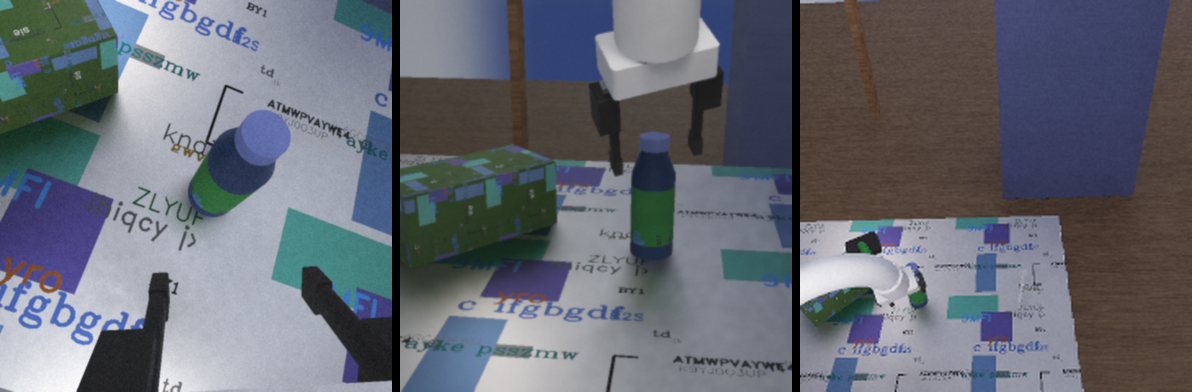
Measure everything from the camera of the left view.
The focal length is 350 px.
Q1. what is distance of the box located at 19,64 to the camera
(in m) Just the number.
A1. 0.233

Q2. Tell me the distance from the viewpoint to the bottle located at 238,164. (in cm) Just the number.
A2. 21.4

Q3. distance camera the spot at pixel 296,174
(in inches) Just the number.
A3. 13.5

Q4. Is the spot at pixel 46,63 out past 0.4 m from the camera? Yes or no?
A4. No

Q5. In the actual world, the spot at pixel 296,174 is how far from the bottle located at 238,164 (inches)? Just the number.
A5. 5.8

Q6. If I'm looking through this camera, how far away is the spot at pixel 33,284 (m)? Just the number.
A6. 0.270

